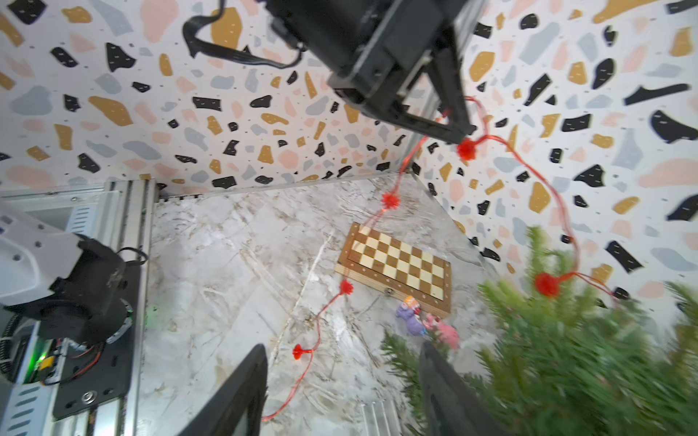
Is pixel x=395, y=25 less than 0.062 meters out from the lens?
No
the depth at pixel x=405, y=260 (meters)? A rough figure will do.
Its depth is about 0.53 meters.
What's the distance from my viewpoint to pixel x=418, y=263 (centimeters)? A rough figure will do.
Roughly 53 centimeters.
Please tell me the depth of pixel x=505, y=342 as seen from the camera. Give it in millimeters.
It's roughly 211 millimeters from the lens.
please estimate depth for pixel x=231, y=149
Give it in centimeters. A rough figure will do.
I'd say 59 centimeters.
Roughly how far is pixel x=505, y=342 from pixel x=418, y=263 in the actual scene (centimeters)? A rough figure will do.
I get 32 centimeters.
